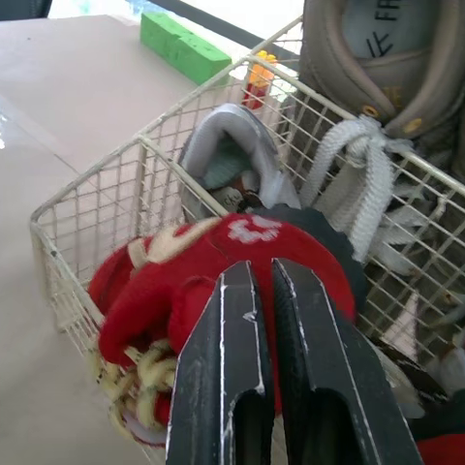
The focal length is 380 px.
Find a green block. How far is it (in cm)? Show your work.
Position in the image: (187, 52)
Edges: (169, 63), (191, 32)
Size in the image = sqrt((191 - 169)^2 + (63 - 32)^2) = 38 px
Physical size: about 5.7 cm
Depth = focal length * physical size / size in the image = 380 * 5.7 / 38 = 57.0 cm
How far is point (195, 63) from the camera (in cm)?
55.2
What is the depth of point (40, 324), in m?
0.259
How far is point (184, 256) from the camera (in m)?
0.120
